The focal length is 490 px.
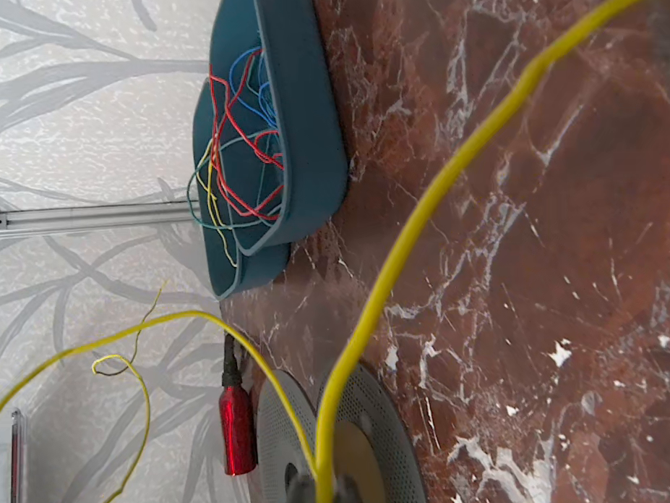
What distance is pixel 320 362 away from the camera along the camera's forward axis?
0.515 meters

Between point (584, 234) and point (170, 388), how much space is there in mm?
813

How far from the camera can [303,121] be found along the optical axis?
0.392m

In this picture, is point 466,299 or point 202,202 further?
point 202,202

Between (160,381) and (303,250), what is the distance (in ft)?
1.656

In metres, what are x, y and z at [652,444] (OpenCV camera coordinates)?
(0.132, 0.075, 0.215)

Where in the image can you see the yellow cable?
(406,242)

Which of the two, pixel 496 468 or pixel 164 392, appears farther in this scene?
pixel 164 392

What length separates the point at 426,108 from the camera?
0.320 meters

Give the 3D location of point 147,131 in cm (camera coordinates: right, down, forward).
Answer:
(-29.4, -17.6, 74.1)

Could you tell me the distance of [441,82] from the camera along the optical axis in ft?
1.000

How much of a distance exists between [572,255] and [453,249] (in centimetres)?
8.3

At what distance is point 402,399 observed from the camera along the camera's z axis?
0.383 m

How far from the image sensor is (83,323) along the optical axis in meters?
0.864

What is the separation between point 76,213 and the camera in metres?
0.890

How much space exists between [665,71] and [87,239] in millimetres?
935

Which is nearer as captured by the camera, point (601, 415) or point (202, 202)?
point (601, 415)

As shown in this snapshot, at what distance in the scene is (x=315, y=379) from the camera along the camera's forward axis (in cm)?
53.3
